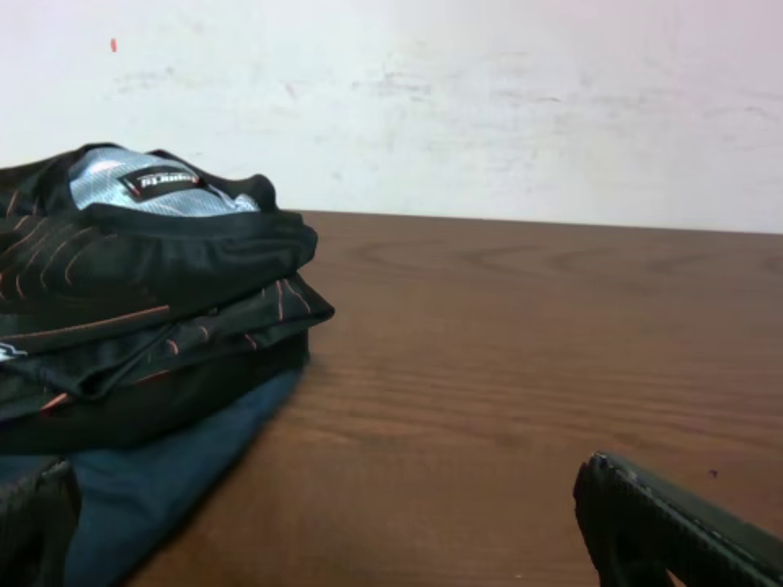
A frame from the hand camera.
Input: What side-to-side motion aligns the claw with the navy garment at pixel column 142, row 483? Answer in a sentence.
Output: The arm's lateral step to align the jaws with the navy garment at pixel column 142, row 483 is 8.3 centimetres to the left.
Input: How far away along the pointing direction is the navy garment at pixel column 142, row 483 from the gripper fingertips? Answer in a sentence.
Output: The navy garment at pixel column 142, row 483 lies ahead of the gripper tips, along the gripper axis, by 10.4 centimetres.
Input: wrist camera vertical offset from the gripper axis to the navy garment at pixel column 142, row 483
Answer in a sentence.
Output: Viewed through the wrist-mounted camera, the navy garment at pixel column 142, row 483 is displaced vertically from the gripper's boresight by 10.7 centimetres down.
